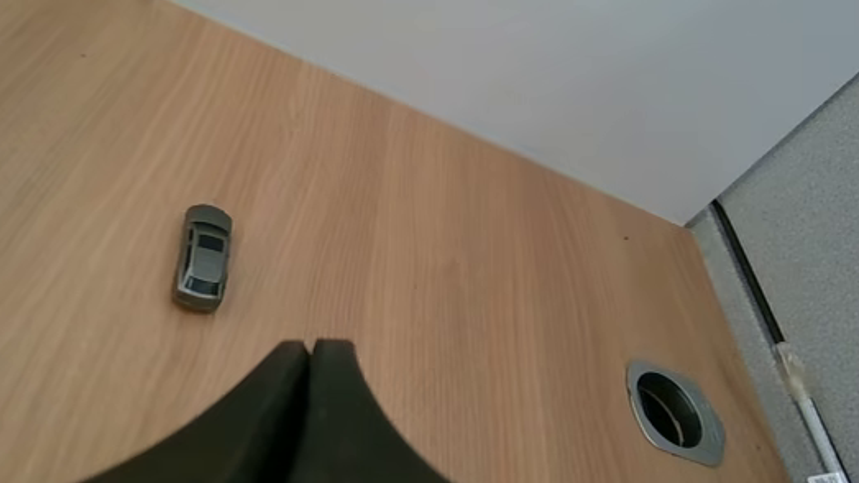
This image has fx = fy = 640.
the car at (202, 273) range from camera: 13 inches
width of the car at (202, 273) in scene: 1 inch
